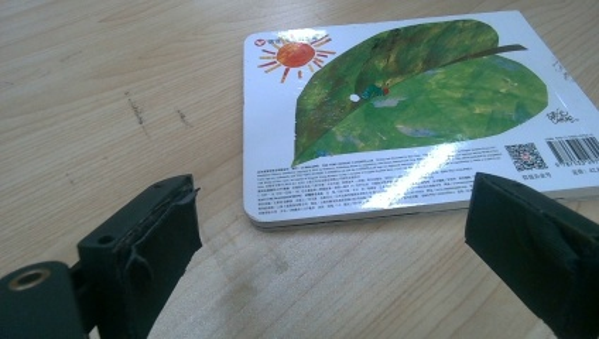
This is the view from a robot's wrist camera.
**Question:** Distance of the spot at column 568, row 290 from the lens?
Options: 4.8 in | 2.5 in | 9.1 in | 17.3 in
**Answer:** 2.5 in

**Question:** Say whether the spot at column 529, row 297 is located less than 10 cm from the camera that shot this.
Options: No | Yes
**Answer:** Yes

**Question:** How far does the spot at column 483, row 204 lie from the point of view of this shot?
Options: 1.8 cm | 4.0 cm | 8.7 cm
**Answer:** 8.7 cm

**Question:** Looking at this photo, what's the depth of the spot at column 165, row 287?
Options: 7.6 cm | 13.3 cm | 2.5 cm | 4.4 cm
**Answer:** 7.6 cm

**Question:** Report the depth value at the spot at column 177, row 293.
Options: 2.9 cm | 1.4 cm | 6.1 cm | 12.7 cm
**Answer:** 12.7 cm

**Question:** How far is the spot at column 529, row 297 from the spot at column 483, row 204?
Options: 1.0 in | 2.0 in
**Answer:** 1.0 in

